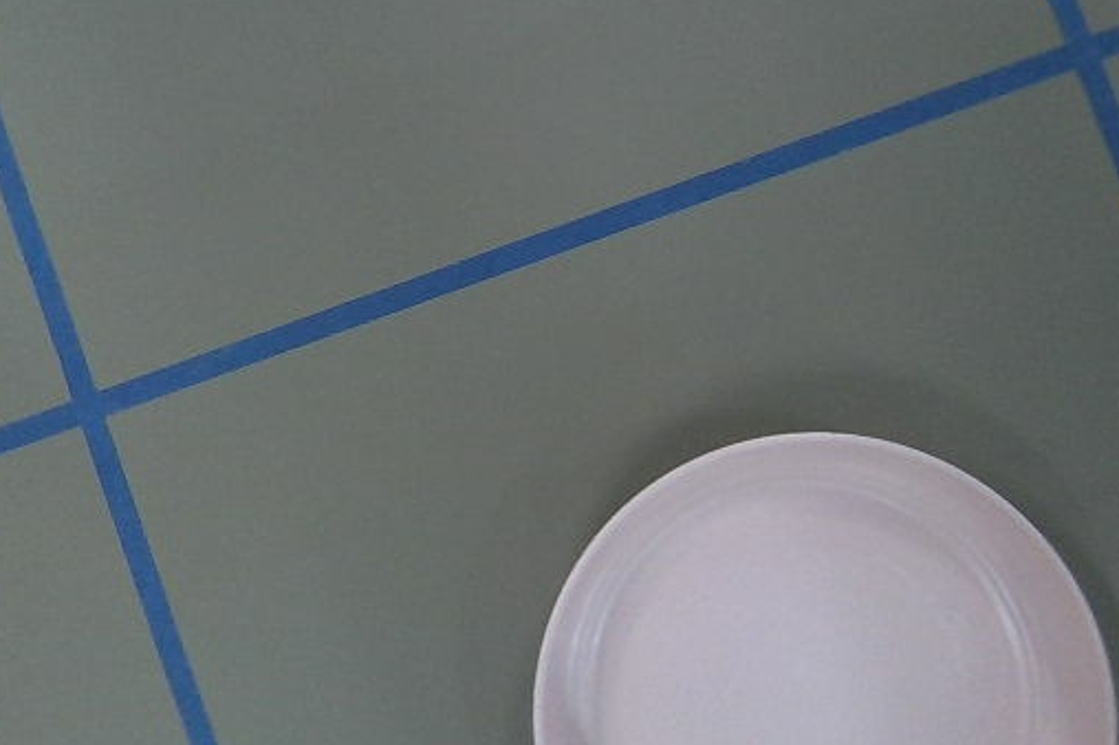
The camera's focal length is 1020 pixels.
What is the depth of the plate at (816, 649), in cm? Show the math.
Actual size ~ 19.5 cm
Edges: (545, 643), (1100, 643)
Apparent size = 1100 - 545 = 555 px
Depth = focal length * actual size / apparent size = 1020 * 19.5 / 555 = 35.8 cm
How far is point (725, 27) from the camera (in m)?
0.394
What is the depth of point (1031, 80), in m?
0.387
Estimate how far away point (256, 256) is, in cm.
40.1
